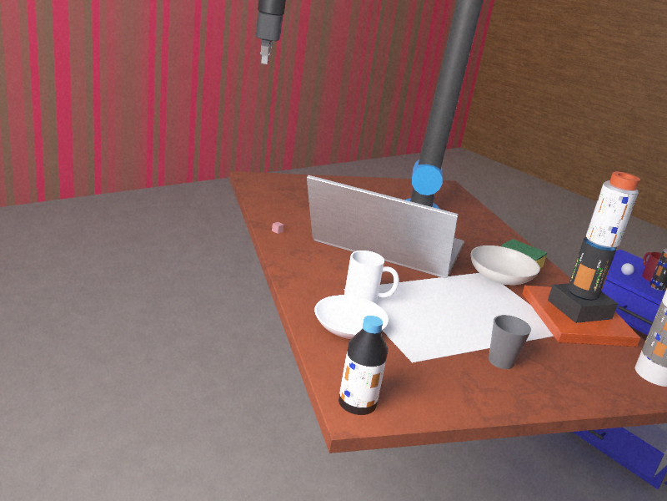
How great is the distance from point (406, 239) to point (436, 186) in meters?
0.346

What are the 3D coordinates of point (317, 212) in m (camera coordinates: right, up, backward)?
(-0.037, 0.087, -1.506)

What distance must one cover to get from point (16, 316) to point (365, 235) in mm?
1671

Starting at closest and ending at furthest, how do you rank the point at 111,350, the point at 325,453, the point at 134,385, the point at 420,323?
the point at 420,323, the point at 325,453, the point at 134,385, the point at 111,350

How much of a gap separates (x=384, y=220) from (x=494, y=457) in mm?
1140

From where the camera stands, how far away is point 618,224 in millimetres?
1288

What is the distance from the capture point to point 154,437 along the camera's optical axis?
2044mm

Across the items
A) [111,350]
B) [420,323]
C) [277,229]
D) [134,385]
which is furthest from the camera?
[111,350]

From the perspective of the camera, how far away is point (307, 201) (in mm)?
1821

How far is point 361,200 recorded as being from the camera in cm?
141.7

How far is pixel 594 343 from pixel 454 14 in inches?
33.09

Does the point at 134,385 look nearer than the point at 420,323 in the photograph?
No

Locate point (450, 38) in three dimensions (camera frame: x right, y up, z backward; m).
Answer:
(0.288, 0.520, -1.618)

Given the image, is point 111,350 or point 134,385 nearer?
point 134,385

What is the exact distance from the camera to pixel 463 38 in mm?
1602

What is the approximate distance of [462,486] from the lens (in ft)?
6.701

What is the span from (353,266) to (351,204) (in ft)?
0.645

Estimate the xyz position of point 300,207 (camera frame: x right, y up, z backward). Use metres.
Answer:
(-0.089, 0.116, -1.775)

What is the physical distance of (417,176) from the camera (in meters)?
1.745

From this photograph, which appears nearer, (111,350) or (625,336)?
(625,336)

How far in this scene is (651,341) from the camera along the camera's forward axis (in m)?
1.223

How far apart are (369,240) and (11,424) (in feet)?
4.279

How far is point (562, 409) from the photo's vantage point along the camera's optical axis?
1.118 metres
